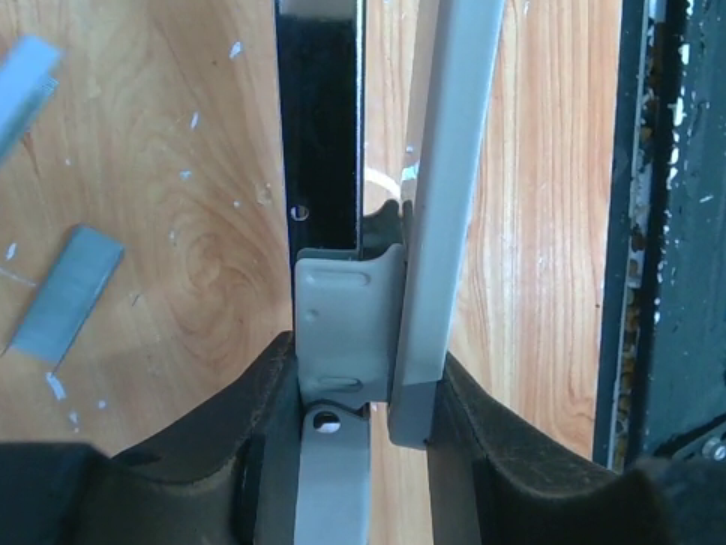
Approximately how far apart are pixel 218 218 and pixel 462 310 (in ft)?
0.325

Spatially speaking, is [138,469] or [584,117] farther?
[584,117]

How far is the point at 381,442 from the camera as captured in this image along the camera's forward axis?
0.218 metres

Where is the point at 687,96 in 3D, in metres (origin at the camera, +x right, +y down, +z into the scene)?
(0.137, -0.074, 0.245)

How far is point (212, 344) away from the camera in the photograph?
174 millimetres

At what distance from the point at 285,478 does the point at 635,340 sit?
0.239 m

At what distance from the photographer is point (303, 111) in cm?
9.9

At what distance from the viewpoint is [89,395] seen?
0.161 m

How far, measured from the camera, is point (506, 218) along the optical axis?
216mm

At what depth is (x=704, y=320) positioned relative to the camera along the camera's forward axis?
0.985ft

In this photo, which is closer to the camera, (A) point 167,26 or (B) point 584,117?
(A) point 167,26

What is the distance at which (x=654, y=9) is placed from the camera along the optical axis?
0.237m

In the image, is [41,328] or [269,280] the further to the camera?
[269,280]

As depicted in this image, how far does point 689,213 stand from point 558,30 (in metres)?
0.123

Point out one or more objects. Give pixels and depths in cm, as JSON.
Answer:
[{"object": "black base rail", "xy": [720, 141], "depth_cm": 26.5}]

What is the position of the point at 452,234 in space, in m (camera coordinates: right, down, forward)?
(0.015, -0.006, 0.100)

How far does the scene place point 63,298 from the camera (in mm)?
147

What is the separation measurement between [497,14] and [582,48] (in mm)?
148
